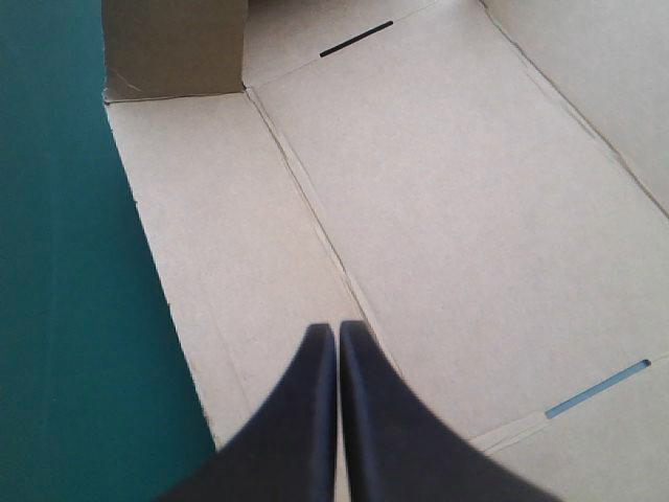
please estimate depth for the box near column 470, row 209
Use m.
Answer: About 0.309 metres from the camera.
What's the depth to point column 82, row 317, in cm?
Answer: It's roughly 32.2 centimetres from the lens.
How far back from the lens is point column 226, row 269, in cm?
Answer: Roughly 28.9 centimetres from the viewpoint.
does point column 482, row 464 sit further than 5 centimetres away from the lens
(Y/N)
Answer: Y.
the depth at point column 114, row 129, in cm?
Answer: Close to 32.5 centimetres.
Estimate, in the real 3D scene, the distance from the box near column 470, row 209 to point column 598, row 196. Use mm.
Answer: Somewhere around 71 millimetres.
